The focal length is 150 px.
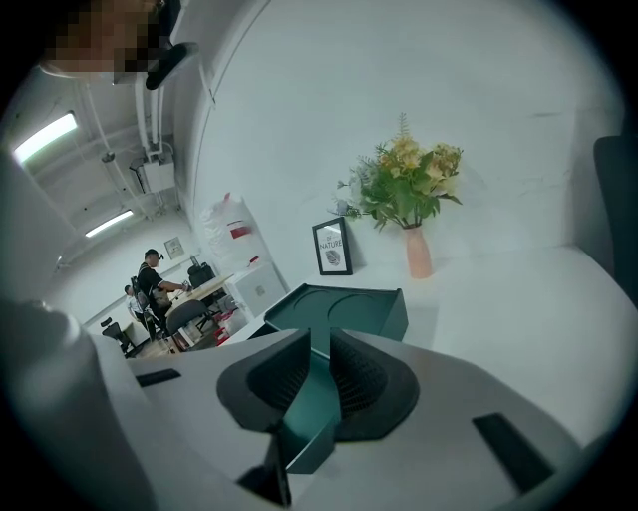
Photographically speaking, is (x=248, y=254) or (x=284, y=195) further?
(x=248, y=254)

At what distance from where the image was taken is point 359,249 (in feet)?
1.71

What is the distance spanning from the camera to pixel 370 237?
477 millimetres

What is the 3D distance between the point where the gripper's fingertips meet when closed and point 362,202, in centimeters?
26.0

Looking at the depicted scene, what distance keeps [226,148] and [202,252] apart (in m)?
3.73

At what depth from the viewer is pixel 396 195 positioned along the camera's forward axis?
8.98 inches

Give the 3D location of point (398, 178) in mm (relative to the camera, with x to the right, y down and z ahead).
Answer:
(125, -117, 211)

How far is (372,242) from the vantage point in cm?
48.0

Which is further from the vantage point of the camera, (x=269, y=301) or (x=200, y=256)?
(x=200, y=256)

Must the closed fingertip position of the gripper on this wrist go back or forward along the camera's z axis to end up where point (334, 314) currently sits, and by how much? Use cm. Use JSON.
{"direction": "forward", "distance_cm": 13.6}

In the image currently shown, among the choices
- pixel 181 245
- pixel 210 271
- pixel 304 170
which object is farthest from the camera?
pixel 181 245

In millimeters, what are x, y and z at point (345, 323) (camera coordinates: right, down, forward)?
(39, 106, 212)

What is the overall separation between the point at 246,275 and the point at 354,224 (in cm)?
70.2

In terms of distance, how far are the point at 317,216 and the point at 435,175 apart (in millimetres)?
432

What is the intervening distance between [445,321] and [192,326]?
11.396 feet

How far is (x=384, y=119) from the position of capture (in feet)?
0.98

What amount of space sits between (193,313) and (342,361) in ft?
5.40

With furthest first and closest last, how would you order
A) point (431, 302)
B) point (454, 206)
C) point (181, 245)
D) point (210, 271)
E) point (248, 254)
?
1. point (181, 245)
2. point (210, 271)
3. point (248, 254)
4. point (454, 206)
5. point (431, 302)

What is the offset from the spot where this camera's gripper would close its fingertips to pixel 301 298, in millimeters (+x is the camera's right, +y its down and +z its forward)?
(-34, 54, 232)

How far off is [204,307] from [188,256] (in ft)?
11.43

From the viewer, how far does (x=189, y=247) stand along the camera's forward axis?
3549 mm

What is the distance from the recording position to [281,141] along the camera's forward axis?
530 mm

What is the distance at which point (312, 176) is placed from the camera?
0.52 meters

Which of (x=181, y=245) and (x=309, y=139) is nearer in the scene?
(x=309, y=139)

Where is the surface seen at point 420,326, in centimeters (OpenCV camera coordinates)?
(17.3, 12.8, 21.7)

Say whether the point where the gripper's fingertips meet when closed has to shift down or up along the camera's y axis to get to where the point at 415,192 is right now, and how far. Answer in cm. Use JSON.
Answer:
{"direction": "up", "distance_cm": 15.6}

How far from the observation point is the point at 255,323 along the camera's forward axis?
0.43 metres
